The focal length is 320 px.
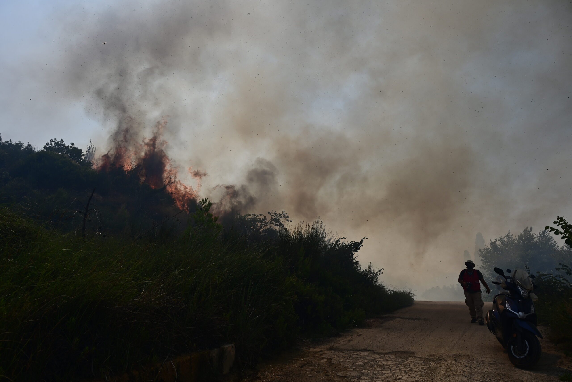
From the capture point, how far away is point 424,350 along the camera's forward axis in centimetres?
519

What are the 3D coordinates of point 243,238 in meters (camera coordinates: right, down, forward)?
(-1.06, 1.17, 7.77)

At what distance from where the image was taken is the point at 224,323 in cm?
417

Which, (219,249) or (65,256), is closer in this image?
(65,256)

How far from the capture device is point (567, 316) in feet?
16.7

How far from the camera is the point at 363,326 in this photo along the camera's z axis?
7934 millimetres

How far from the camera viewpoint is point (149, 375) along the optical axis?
2982mm

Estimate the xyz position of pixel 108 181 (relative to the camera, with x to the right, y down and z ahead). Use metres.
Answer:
(-21.76, -1.12, 38.56)

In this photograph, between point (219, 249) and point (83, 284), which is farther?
point (219, 249)

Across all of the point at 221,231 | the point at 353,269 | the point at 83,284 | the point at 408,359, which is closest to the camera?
the point at 83,284

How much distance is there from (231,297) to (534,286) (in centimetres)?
457

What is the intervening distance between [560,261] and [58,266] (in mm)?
80703

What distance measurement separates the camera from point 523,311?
4602mm

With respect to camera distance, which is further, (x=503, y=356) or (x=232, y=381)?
(x=503, y=356)

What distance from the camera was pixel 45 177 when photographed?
33.9m

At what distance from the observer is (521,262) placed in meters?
66.4

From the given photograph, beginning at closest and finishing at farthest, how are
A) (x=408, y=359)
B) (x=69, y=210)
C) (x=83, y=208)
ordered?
1. (x=408, y=359)
2. (x=69, y=210)
3. (x=83, y=208)

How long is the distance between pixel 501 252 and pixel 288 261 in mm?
81017

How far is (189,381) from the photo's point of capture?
3424 mm

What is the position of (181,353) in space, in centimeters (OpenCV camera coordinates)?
(-115, 179, 347)

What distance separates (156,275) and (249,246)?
366cm

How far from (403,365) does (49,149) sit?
58.8 meters

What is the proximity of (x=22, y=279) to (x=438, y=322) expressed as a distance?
8996mm
